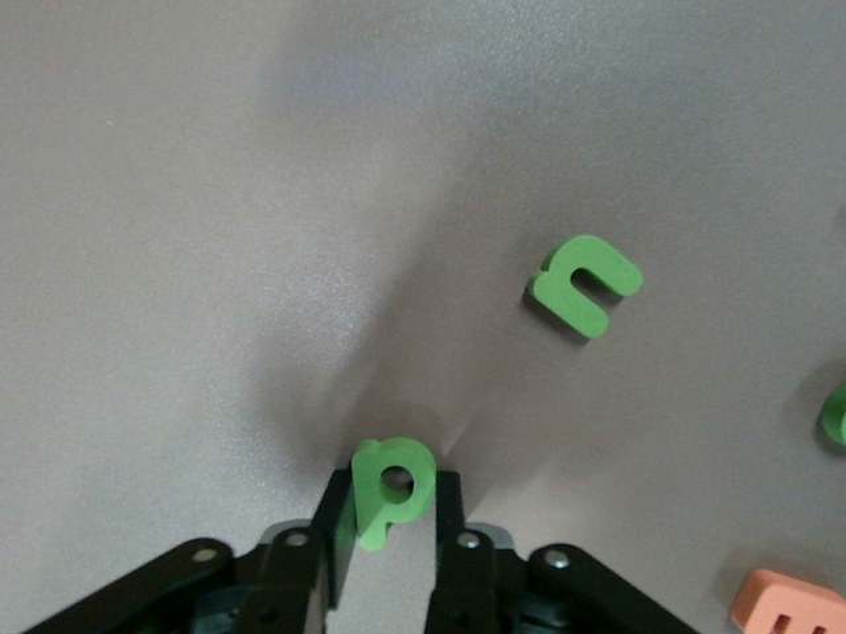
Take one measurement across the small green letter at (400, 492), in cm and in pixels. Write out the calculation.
Actual size ≈ 2.3 cm
Endpoints: (355, 497), (434, 490)
Apparent size = sqrt((434 - 355)^2 + (497 - 490)^2) = 79 px
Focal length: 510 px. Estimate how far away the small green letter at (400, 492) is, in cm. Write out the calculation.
Depth = focal length * actual size / apparent size = 510 * 2.3 / 79 = 14.8 cm
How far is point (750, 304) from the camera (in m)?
0.15
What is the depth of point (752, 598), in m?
0.16
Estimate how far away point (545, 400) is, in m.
0.15
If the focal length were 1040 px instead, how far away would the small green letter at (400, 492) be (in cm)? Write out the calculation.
Depth = focal length * actual size / apparent size = 1040 * 2.3 / 79 = 30.3 cm
